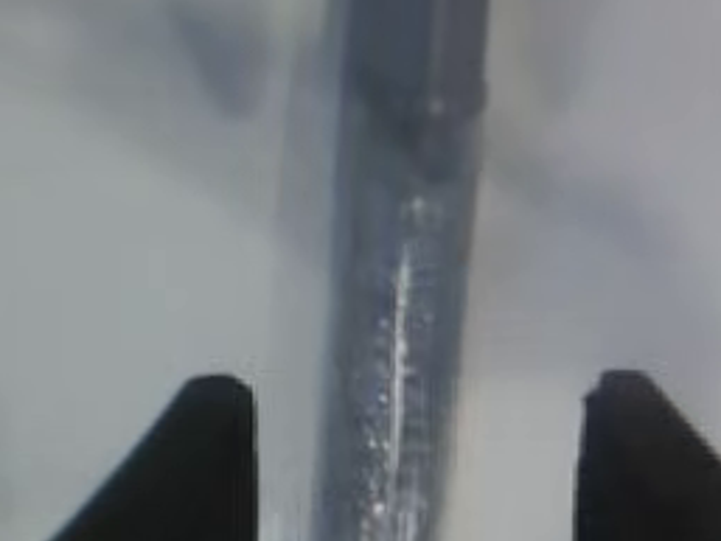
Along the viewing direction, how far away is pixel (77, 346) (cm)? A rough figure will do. 16 cm
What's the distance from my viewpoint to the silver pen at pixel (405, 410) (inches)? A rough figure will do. 6 in
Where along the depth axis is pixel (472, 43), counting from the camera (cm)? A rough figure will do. 14 cm
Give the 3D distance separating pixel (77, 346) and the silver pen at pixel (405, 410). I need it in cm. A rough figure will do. 4 cm
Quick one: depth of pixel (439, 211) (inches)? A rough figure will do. 6 in
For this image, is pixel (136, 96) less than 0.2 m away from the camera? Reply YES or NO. YES
